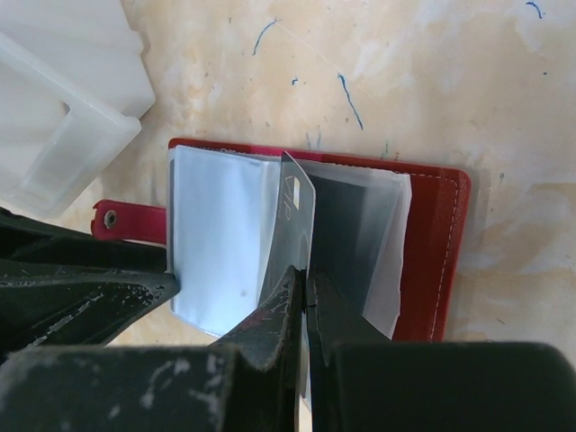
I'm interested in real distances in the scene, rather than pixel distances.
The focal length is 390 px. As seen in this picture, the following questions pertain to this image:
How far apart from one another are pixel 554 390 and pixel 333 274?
4.65 inches

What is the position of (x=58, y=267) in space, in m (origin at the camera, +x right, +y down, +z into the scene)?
(-0.103, 0.023, 0.183)

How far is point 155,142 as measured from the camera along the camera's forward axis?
23.4cm

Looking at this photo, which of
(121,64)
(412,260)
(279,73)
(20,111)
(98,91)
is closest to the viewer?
(412,260)

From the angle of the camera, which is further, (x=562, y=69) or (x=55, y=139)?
(x=55, y=139)

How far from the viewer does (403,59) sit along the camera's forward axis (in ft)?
0.448

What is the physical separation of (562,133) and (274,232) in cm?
11.0

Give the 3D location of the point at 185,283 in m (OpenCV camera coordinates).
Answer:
(-0.053, 0.035, 0.210)

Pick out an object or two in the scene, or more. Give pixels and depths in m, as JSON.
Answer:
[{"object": "holder", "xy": [433, 243], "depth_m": 0.135}, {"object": "card", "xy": [293, 225], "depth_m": 0.152}]

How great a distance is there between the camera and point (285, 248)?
0.158 m

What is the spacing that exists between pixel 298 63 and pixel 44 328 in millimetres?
163

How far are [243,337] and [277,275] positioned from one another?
0.271 feet

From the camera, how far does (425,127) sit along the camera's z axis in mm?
134

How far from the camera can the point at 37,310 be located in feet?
0.599

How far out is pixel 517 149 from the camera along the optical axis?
11.7cm

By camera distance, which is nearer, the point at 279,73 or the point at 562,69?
the point at 562,69

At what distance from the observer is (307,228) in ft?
0.464

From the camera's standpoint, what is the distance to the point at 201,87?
0.670 feet
